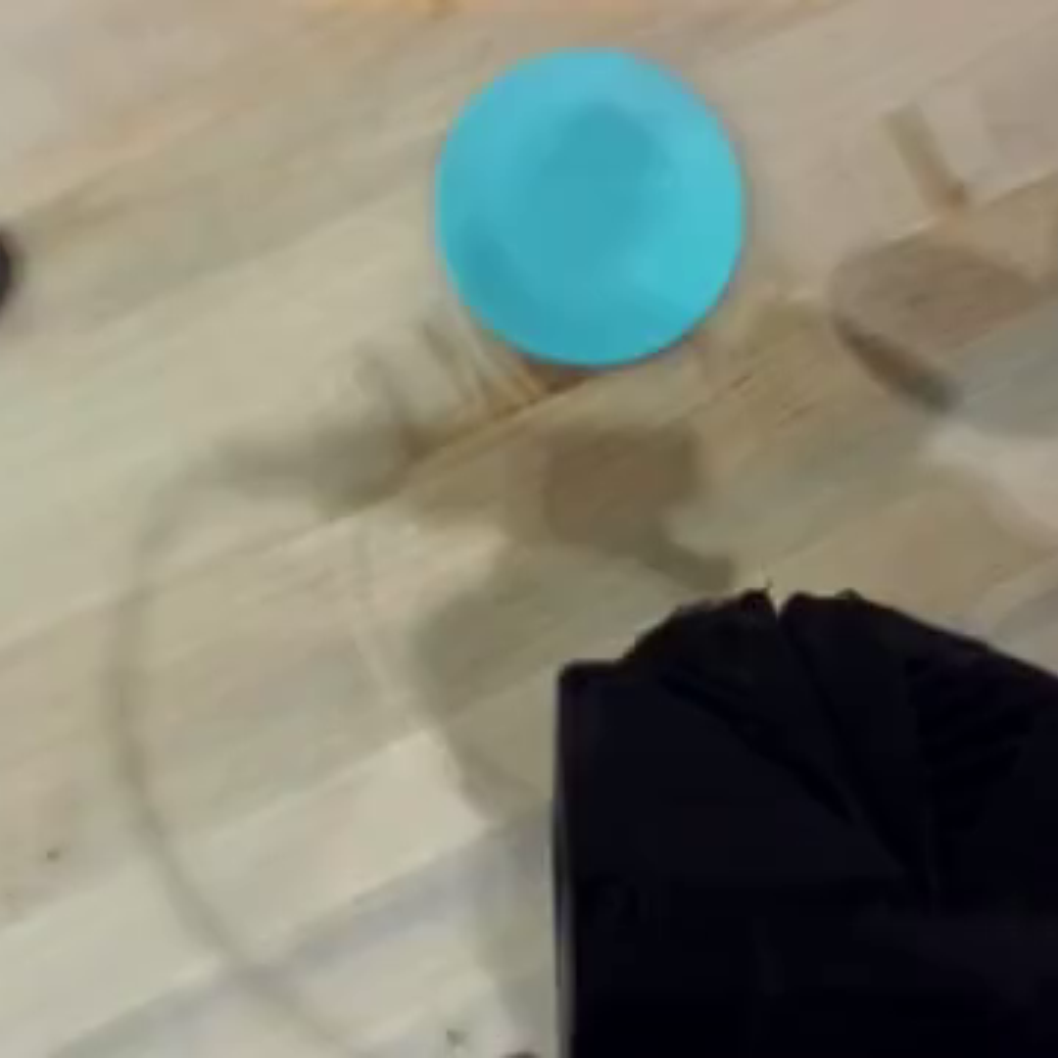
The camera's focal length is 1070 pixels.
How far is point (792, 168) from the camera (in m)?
0.409
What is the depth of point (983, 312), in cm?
41.6
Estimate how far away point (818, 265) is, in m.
0.410
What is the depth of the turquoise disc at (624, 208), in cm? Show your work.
True span ≈ 11.5 cm
Edge pixels: (436, 208), (745, 208)
Span in pixels = 745 - 436 = 309 px
Depth = focal length · true span / span in pixels = 1070 · 11.5 / 309 = 39.8 cm
